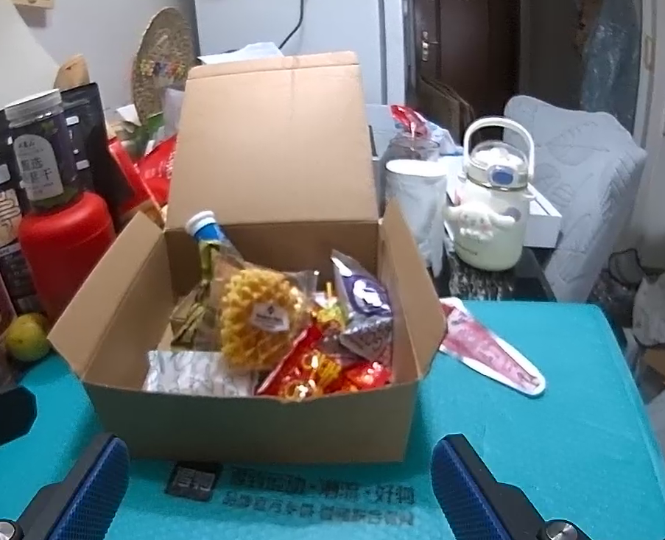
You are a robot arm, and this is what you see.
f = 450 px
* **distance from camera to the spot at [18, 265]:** 43 centimeters
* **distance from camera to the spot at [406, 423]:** 30 centimeters
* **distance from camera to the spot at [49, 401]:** 36 centimeters
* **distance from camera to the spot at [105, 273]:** 35 centimeters
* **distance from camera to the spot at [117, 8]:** 78 centimeters
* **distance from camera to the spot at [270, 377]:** 35 centimeters
